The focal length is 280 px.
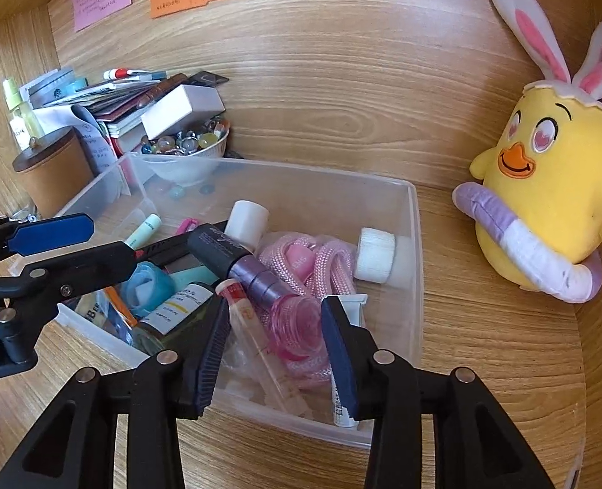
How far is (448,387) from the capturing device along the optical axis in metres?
0.067

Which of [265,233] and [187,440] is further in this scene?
[265,233]

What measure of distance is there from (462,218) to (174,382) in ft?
0.974

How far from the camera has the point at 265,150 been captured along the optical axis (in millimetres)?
335

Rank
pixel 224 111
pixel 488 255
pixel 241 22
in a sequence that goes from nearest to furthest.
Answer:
pixel 488 255 → pixel 241 22 → pixel 224 111

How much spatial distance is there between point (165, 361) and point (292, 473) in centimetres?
11.2

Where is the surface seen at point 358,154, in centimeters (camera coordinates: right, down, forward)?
(6.8, -10.4, 30.9)

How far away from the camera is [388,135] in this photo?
0.282m

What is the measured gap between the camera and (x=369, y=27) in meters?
0.205

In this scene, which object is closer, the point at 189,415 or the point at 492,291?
the point at 189,415

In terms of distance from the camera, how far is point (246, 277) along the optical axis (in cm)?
16.0

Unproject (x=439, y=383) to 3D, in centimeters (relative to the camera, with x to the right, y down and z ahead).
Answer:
(4.4, 4.3, 7.0)

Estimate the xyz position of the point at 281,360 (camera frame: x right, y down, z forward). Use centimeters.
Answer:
(-0.9, 5.9, 13.3)

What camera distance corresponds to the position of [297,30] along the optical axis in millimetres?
225

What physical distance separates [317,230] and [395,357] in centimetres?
15.7

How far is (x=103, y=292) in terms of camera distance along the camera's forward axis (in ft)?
0.477

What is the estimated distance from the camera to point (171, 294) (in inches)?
6.55

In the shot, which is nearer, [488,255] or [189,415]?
[189,415]

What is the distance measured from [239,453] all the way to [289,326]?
0.086 metres

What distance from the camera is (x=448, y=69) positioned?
0.687 feet

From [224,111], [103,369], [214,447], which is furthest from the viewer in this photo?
[224,111]

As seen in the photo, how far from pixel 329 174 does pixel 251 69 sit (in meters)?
0.184

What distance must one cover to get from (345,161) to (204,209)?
0.566ft
